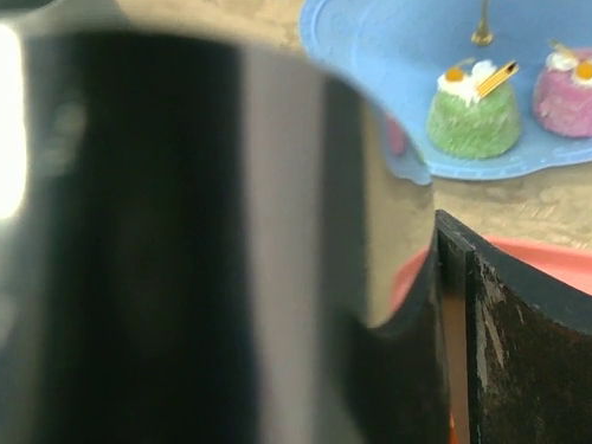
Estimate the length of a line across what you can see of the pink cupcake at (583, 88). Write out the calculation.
Actual size ≈ 5.2 cm
Edges: (583, 49), (583, 136)
Size in the image = 136 - 49 = 87 px
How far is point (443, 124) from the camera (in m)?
0.302
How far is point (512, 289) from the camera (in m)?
0.082
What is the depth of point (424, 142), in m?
0.320
